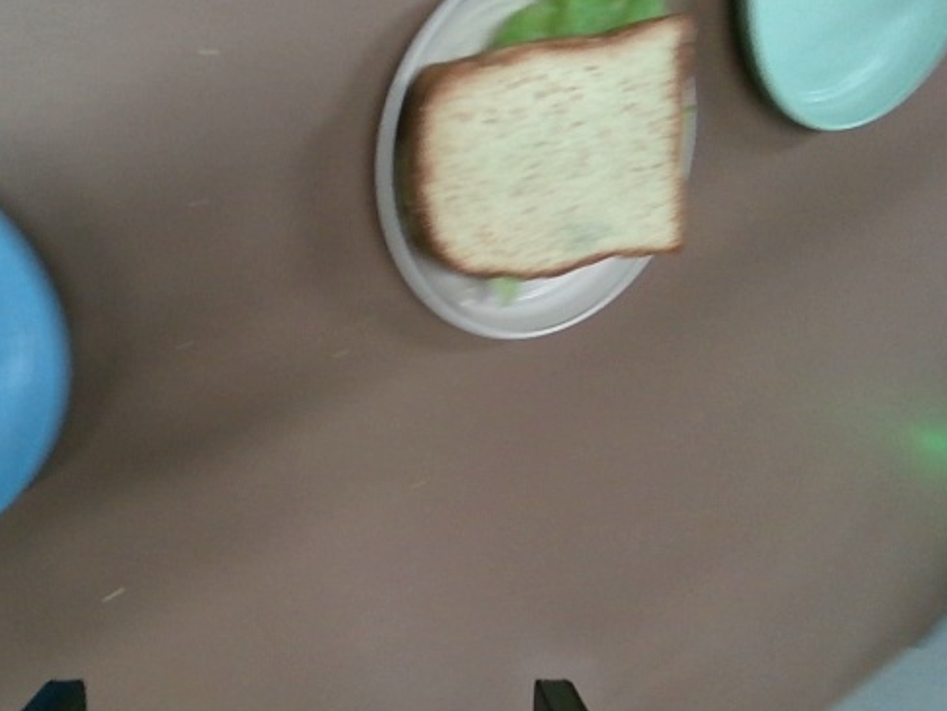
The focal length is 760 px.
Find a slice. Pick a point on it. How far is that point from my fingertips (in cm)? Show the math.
Where the fingertips would meet: pixel (313, 694), depth ~ 16.4 cm
Slice: pixel (542, 168), depth ~ 40.0 cm
Forward = object depth - fingertip depth = 40.0 - 16.4 = 23.6 cm
Right of the fingertips ~ 10.7 cm
Down from the fingertips ~ -19.0 cm
Straight-line distance = sqrt(forward**2 + right**2 + down**2) = sqrt(23.6**2 + 10.7**2 + (-19.0)**2) = 32.1 cm
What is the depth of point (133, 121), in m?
0.342
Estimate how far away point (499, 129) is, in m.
0.387
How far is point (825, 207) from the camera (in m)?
0.552
